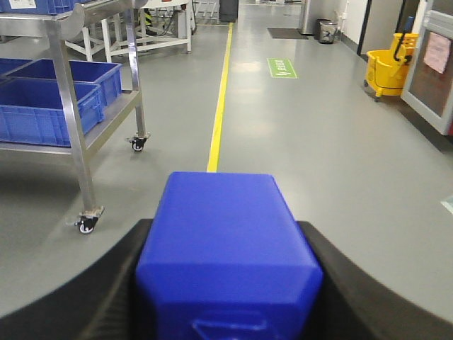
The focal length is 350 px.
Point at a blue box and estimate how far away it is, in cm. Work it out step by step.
Pixel: (228, 269)
Opposite edges: (141, 256), (313, 256)
Apparent size = 313 − 141 = 172 px
Physical size ≈ 4.5 cm
Distance from the camera = focal length × physical size / apparent size = 350 × 4.5 / 172 = 9.2 cm
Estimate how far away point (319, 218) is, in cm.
166.6
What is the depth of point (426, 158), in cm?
221.5
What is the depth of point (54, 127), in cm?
137.0
